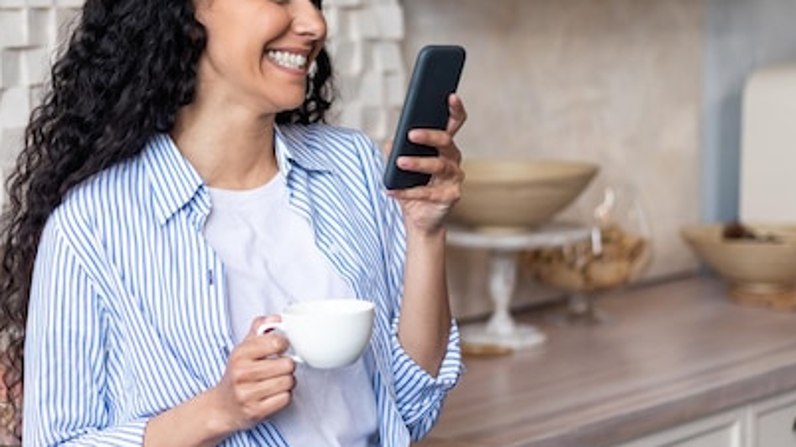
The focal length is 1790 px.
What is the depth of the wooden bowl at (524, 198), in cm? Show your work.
Edges: (463, 172), (598, 172)
True size ≈ 22.0 cm
Apparent size = 598 - 463 = 135 px
Depth = focal length * true size / apparent size = 1790 * 22.0 / 135 = 291.7 cm
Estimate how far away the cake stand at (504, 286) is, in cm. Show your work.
Edges: (445, 237), (591, 236)
True size ≈ 24.0 cm
Apparent size = sqrt((591 - 445)^2 + (237 - 236)^2) = 146 px
Depth = focal length * true size / apparent size = 1790 * 24.0 / 146 = 294.2 cm
